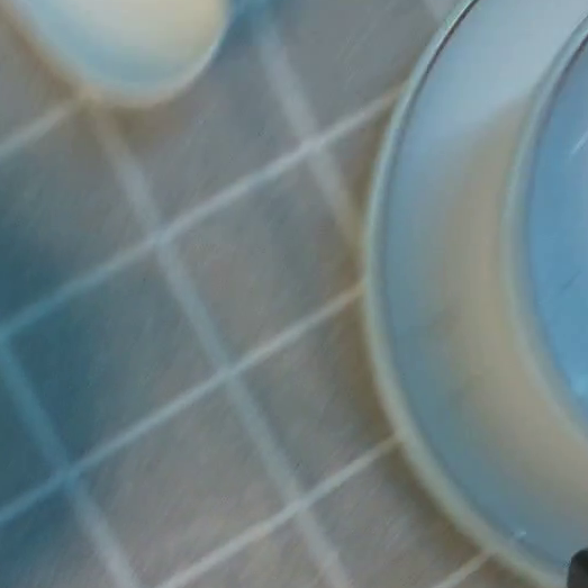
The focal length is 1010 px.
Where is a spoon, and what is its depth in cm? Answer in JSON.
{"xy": [123, 14], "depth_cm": 24.0}
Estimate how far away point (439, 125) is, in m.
0.249
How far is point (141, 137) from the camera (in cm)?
25.1
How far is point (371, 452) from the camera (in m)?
0.266
